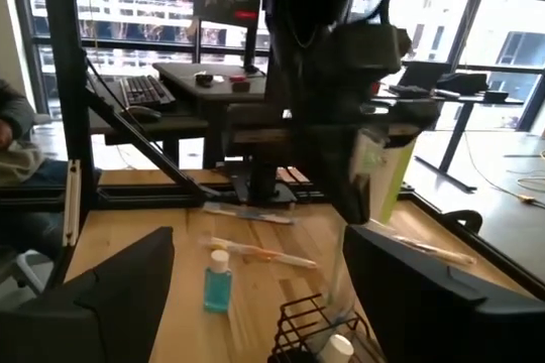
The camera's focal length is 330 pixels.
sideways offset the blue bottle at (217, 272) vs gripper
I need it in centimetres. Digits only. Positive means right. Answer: -3.1
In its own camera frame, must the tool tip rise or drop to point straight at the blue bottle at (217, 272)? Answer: down
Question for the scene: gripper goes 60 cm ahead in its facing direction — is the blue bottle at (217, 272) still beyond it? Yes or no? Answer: No
